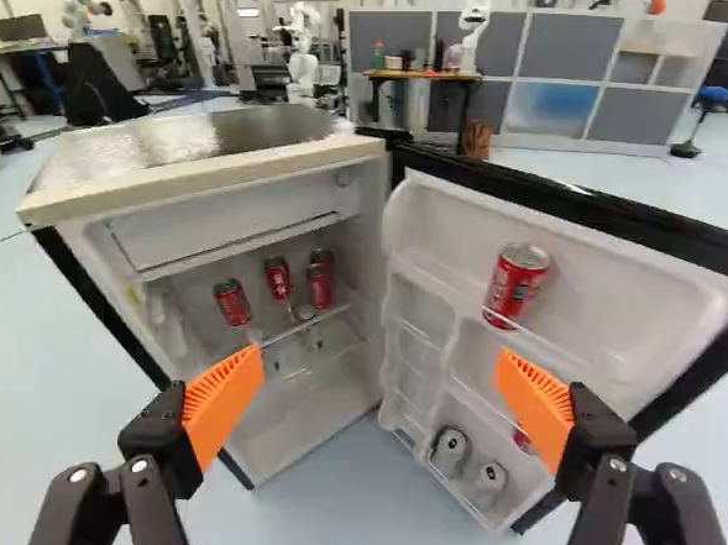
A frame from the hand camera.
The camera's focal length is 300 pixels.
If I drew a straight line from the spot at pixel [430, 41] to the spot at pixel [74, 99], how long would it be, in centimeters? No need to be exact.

482 centimeters

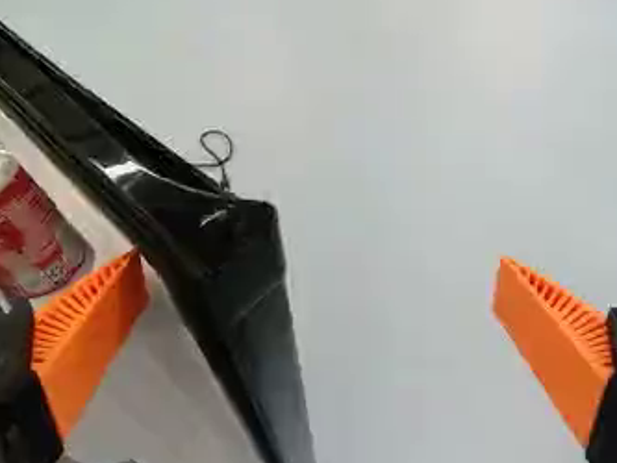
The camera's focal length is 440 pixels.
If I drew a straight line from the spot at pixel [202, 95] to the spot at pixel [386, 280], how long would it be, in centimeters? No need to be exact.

97 centimeters

